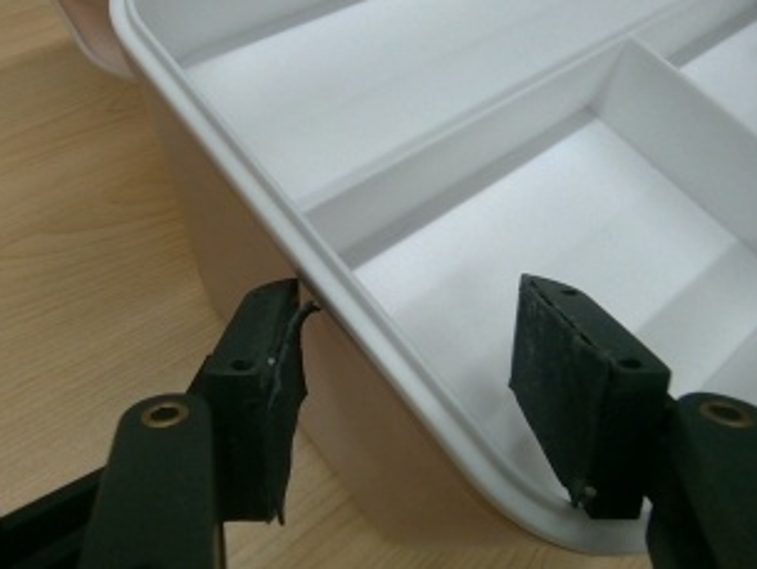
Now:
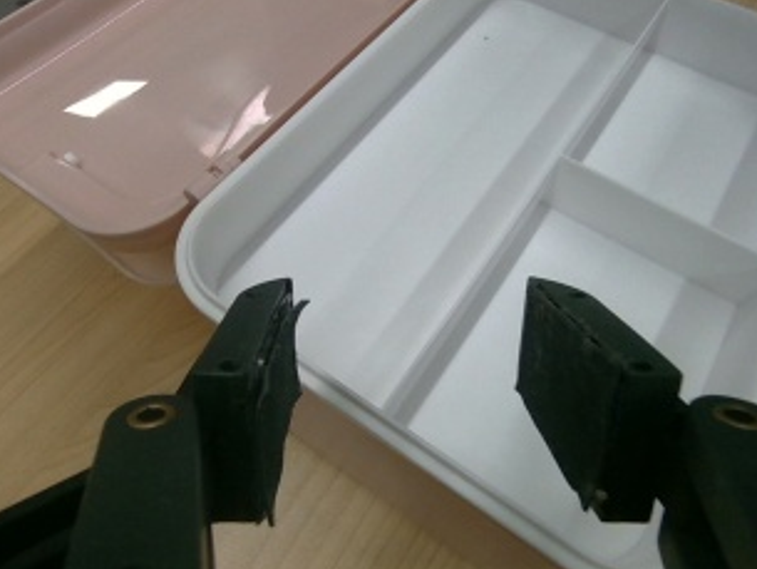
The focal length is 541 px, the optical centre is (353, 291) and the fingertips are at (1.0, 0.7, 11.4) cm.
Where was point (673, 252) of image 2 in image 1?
[738, 202]
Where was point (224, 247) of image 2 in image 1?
[191, 32]
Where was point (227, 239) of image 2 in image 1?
[195, 25]
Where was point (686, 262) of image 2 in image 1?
[748, 218]
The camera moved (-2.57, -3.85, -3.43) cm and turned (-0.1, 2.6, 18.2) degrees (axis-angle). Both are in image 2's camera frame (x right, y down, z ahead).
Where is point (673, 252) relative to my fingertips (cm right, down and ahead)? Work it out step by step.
Same point in image 1: (738, 202)
Lens distortion: small
Without the rotation = (738, 202) rotated by (0.1, -2.6, -18.2) degrees = (657, 95)
Shift in y = 95 - 252 = -157 px
Pixels from centre = 95 - 291 = -196 px
Depth = (focal length * move down - pixels from centre * move ahead) / shift = (541 * (-3.85) - (-196) * (-3.43)) / (-157) = (-2082.85 - 672.28) / (-157) = -2755.13 / (-157) = 17.5 cm
Right of the camera ~ 10.5 cm
Down from the camera ~ -1.3 cm
From the fingertips = (right, down, depth) - fingertips = (10.5, -1.3, 17.5) - (1.0, 0.7, 11.4) = (9.5, -2.0, 6.1) cm
If I closed now, would that point be between the fingertips? no
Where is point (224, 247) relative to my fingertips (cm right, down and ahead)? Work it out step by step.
Same point in image 1: (191, 32)
Lens distortion: small
Without the rotation = (191, 32) rotated by (0.1, -2.6, -18.2) degrees = (89, 95)
Shift in y = 95 - 247 = -152 px
Pixels from centre = 95 - 291 = -196 px
Depth = (focal length * move down - pixels from centre * move ahead) / shift = (541 * (-3.85) - (-196) * (-3.43)) / (-152) = (-2082.85 - 672.28) / (-152) = -2755.13 / (-152) = 18.1 cm
Right of the camera = (x - centre x) * depth / focal length = (224 - 353) * 18.1 / 541 = -4.3 cm
Down from the camera = (y - centre y) * depth / focal length = (247 - 291) * 18.1 / 541 = -1.5 cm
From the fingertips = (right, down, depth) - fingertips = (-4.3, -1.5, 18.1) - (1.0, 0.7, 11.4) = (-5.3, -2.2, 6.7) cm
If I closed now, would that point be between the fingertips? no
